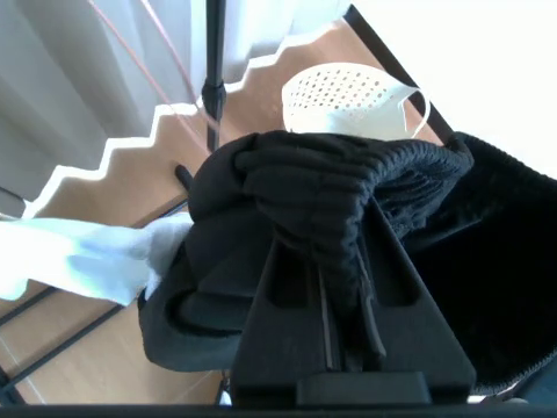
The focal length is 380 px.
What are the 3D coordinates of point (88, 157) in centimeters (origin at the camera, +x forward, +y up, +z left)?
(120.6, 16.1, 58.6)

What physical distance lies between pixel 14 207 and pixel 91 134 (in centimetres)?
30.7

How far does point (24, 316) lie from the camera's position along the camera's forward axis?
3.755ft

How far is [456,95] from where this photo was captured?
54.59 inches

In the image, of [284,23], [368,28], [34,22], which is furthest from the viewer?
[368,28]

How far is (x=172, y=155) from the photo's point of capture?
1.34 metres

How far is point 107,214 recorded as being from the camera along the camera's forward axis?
125.6cm

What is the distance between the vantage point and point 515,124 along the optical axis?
125.3 cm

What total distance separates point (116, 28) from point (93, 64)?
0.356 ft

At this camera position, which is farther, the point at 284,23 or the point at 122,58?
the point at 284,23

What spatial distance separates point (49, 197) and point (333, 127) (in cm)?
100.1

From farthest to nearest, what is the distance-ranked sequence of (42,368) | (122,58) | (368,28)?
(368,28), (42,368), (122,58)

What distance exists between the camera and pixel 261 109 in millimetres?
1447

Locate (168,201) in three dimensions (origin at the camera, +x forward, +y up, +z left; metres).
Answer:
(1.302, 0.027, 0.367)

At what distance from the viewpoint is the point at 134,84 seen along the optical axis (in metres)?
1.07

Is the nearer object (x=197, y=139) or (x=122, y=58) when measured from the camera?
(x=122, y=58)

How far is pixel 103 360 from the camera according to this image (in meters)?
1.15

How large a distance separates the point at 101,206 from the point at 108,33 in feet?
1.92

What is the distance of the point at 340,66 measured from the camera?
3.940 feet

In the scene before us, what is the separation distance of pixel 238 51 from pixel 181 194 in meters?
0.51

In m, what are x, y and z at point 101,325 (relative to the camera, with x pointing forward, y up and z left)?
(1.172, -0.352, 0.532)

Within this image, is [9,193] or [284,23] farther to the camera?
[284,23]

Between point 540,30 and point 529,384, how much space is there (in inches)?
41.28
